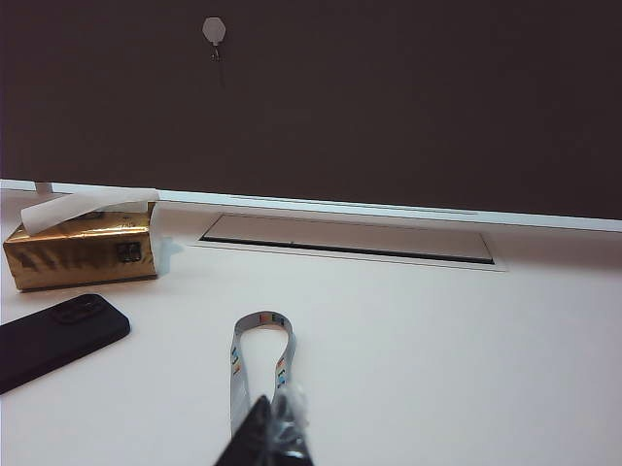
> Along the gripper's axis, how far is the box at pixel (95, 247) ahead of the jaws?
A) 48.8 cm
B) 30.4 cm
B)
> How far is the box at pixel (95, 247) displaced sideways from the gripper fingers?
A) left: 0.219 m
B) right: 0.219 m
A)
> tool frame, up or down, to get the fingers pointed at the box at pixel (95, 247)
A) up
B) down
B)
